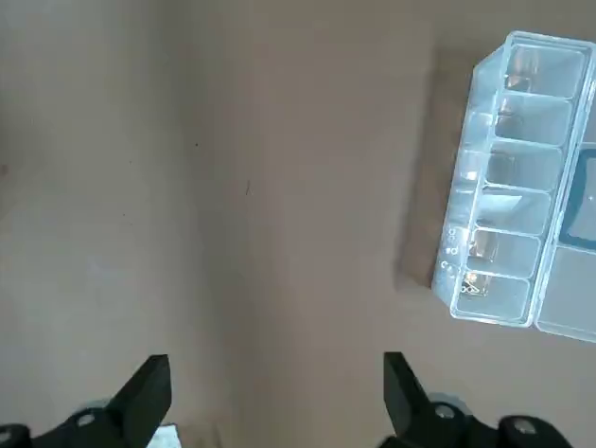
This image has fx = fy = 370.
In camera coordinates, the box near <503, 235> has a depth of 19.5 inches.
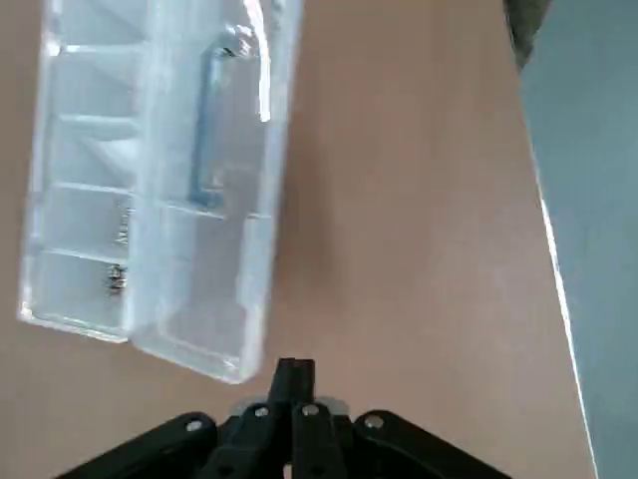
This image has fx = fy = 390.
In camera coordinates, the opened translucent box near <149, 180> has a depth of 11.4 inches.
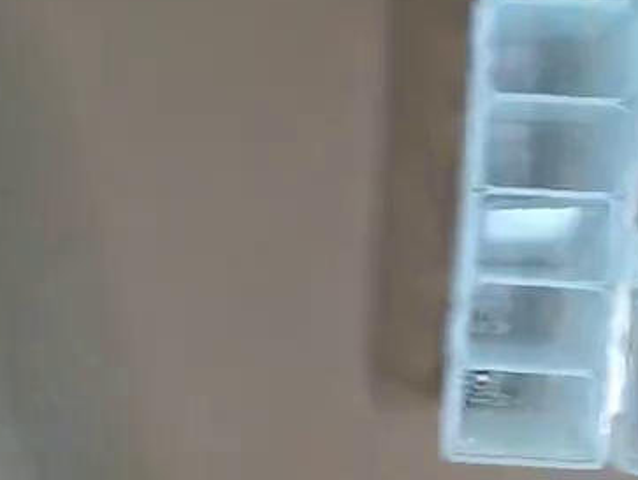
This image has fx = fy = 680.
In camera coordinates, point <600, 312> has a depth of 16.1 inches.
